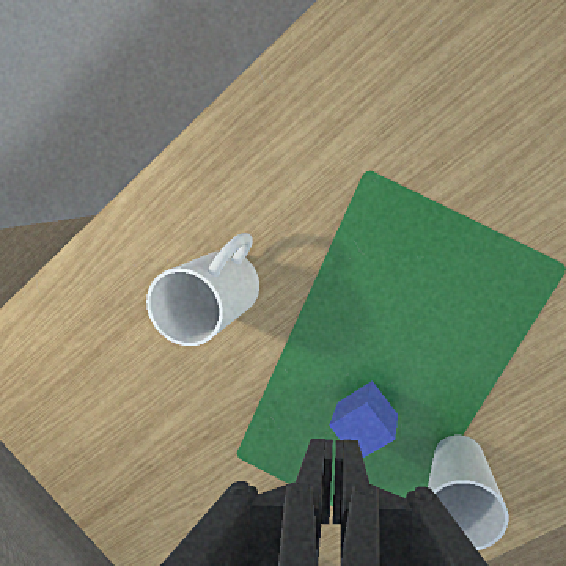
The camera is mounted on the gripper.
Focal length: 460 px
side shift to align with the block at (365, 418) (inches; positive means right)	+1.0
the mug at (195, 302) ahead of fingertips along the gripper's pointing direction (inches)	11.7
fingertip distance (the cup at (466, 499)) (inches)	13.3
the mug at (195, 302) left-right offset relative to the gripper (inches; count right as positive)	-5.6
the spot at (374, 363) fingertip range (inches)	11.8
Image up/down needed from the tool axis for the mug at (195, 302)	up
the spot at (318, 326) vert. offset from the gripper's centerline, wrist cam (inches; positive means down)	-0.8
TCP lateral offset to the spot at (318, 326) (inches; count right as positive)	-0.8
